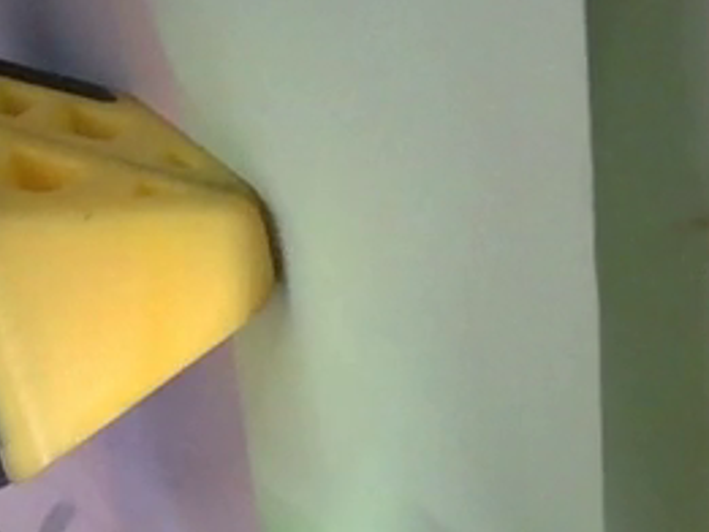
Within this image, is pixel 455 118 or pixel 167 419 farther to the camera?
pixel 167 419

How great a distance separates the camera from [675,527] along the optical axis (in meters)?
0.096

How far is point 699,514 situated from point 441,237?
0.108ft

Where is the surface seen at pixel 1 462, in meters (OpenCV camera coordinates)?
(-0.041, 0.023, 0.127)

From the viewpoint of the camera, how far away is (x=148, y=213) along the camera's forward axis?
0.412ft

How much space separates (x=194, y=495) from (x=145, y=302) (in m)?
0.097

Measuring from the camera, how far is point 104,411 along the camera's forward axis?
0.425 feet

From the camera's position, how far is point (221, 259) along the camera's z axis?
5.18 inches

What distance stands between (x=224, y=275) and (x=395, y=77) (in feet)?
0.149

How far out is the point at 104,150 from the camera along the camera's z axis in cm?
13.8

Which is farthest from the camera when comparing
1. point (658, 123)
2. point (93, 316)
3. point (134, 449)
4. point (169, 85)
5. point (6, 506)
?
point (6, 506)

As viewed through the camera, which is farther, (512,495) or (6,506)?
(6,506)

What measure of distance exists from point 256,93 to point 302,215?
1.5 centimetres

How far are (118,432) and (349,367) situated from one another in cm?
13.8

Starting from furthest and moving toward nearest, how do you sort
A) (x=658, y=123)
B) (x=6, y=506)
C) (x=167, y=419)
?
(x=6, y=506), (x=167, y=419), (x=658, y=123)

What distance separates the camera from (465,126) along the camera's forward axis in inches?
3.49

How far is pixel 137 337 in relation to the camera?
0.129 metres

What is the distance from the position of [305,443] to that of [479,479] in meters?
0.041

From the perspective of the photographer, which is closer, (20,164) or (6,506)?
(20,164)

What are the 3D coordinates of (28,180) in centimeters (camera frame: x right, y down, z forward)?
(-4.0, -1.1, 13.2)

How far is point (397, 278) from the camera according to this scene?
107 mm

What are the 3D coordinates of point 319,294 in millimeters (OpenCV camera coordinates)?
(-4, 3, 126)

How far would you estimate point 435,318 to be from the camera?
0.102 meters
